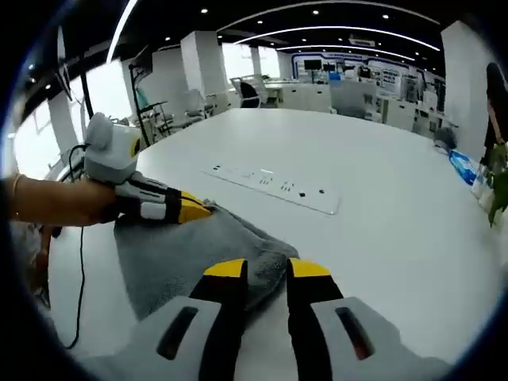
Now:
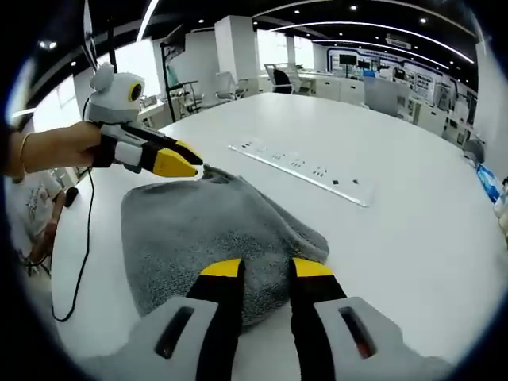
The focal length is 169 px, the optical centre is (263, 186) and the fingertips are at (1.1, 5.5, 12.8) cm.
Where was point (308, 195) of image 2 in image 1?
[277, 210]
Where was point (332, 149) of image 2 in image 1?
[298, 162]
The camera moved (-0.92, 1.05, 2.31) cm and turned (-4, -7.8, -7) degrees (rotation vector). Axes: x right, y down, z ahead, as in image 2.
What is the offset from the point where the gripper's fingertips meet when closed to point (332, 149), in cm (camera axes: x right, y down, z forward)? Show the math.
In image 1: (298, 162)
Lens distortion: small
Without the rotation = (298, 162) rotated by (4, 7.8, 7) degrees = (327, 155)
Shift in y = 155 − 149 = 6 px, too small to triangulate
Depth by eye ≈ 31.1 cm
Right of the camera ≈ 13.7 cm
Down from the camera ≈ -7.4 cm
From the fingertips = (right, down, depth) − fingertips = (13.7, -7.4, 31.1) − (1.1, 5.5, 12.8) = (12.6, -12.9, 18.3) cm
If I closed now, would that point be between the fingertips? no
